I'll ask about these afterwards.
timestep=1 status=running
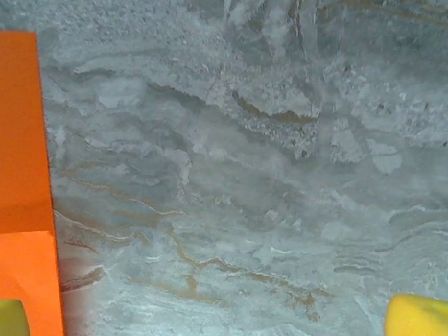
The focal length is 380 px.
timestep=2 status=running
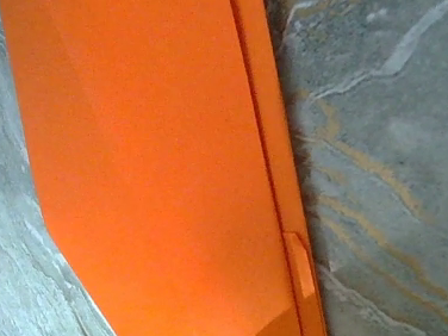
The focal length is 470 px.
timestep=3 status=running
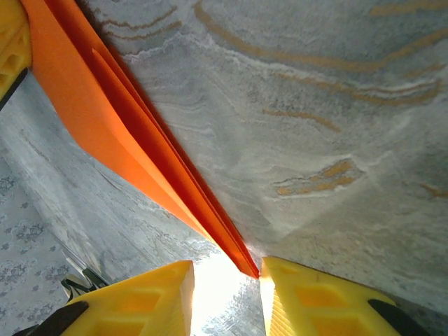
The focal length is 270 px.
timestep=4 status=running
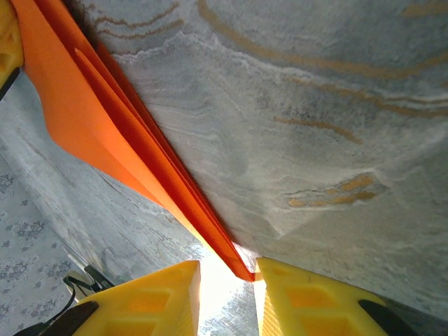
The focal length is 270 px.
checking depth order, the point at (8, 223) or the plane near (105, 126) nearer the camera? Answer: plane near (105, 126)
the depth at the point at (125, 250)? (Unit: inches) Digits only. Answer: 8.7
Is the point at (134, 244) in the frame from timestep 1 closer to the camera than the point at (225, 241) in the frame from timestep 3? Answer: No
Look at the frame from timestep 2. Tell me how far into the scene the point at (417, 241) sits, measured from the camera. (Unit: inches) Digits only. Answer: 2.4
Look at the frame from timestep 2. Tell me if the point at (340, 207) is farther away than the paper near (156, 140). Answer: No
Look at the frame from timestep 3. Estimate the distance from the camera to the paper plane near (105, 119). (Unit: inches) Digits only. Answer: 4.8
